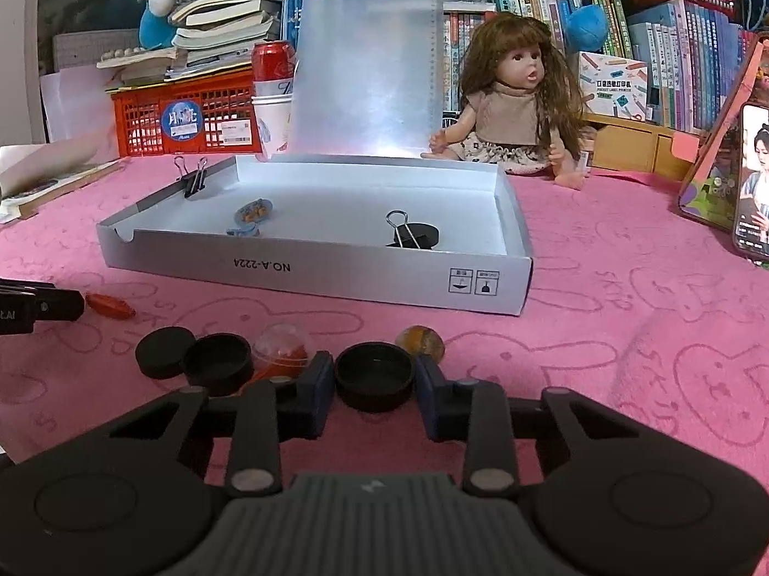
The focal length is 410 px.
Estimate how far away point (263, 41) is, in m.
0.587
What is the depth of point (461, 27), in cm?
56.1
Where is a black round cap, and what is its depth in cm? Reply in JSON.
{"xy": [376, 373], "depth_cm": 15.9}
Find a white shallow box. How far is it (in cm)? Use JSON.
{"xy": [323, 274], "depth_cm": 23.2}
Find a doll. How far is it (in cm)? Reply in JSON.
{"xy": [511, 111], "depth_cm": 50.5}
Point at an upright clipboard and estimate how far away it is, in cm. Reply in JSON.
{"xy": [367, 73], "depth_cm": 56.8}
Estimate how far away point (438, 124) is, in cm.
55.8
